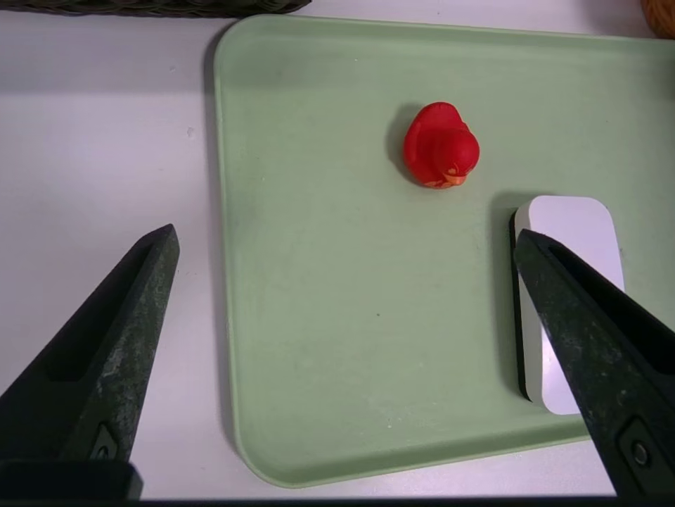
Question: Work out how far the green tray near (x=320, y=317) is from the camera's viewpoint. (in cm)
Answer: ~26.2 centimetres

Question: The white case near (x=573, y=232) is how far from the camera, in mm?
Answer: ~281 millimetres

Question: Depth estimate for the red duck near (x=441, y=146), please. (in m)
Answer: ~0.258 metres

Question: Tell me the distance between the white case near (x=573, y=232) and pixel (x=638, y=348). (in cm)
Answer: ~21.6 centimetres

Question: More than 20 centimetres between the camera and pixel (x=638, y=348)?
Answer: no

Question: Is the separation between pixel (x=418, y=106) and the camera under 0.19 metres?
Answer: no

